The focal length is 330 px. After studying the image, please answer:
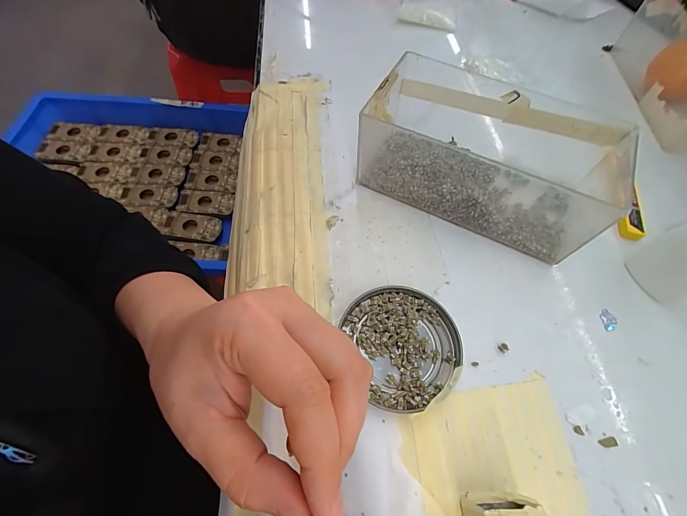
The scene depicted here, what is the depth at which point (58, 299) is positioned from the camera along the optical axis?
18.4 cm

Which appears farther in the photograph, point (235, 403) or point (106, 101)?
point (106, 101)

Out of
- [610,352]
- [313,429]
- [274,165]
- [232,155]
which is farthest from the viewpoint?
[232,155]

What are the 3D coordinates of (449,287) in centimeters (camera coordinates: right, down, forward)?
(7.9, 2.2, 24.5)

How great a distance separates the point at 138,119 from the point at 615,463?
0.88 metres

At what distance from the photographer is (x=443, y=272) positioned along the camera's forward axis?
0.25 metres

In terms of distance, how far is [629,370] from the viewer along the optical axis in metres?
0.22

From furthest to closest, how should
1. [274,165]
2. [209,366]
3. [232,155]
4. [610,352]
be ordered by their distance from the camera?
[232,155] → [274,165] → [610,352] → [209,366]

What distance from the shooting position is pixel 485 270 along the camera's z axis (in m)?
0.25

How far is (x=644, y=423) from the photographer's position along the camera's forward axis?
0.21 meters

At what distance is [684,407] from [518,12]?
1.615 ft

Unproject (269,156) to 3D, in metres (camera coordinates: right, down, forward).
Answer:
(-0.066, -0.091, 0.294)

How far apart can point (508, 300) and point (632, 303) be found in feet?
0.31

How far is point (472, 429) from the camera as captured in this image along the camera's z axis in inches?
7.86

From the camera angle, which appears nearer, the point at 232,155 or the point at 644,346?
the point at 644,346

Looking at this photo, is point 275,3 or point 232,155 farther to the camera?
point 232,155

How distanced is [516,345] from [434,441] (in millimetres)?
86

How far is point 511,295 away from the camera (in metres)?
0.24

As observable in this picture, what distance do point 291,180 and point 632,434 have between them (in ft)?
0.95

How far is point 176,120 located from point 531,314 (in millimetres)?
749

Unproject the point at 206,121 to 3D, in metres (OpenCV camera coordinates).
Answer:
(-0.291, -0.288, 0.698)

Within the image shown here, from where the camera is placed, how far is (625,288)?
252mm

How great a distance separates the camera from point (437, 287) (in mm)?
245
